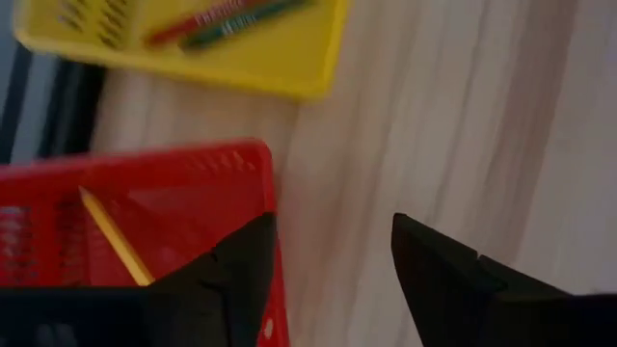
Say the move that gets the fingers lined up with the yellow pencil. (in centimetres)
left 10.3 cm, down 4.1 cm

